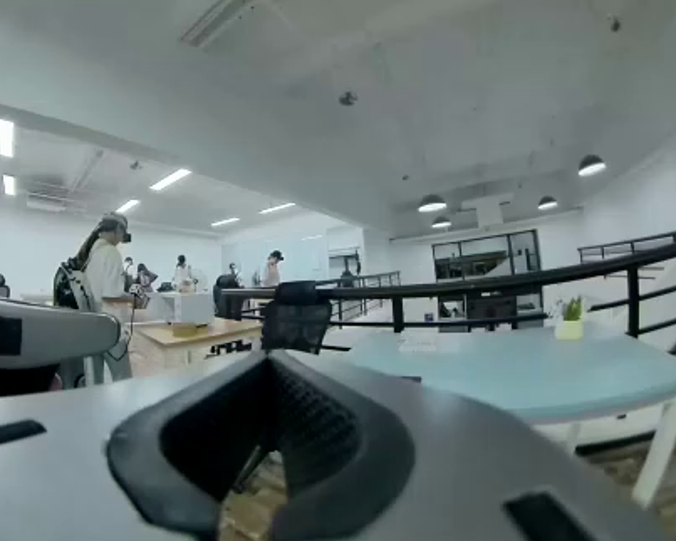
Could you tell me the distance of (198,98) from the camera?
1.813 meters

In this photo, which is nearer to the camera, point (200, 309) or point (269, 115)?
point (200, 309)

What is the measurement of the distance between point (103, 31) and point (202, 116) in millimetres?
1204

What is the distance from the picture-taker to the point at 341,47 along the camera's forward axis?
2.219 m

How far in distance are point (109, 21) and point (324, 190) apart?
3561mm

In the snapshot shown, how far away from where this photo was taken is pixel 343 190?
15.021ft

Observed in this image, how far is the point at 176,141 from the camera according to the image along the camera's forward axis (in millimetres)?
1644

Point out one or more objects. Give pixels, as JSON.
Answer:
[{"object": "desk", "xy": [530, 368]}]

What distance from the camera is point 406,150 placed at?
4.603 m

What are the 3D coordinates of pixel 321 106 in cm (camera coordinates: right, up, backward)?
(-14.1, 229.7, -314.9)

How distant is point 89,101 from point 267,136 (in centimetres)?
206.3

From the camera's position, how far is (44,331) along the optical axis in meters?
0.072

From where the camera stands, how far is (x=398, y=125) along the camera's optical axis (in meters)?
3.803

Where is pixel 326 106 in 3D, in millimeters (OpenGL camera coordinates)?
(-70, 2304, -3170)

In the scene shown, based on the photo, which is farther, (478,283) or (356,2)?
(356,2)

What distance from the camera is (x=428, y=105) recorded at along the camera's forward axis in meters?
3.383

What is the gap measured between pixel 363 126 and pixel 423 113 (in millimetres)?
986
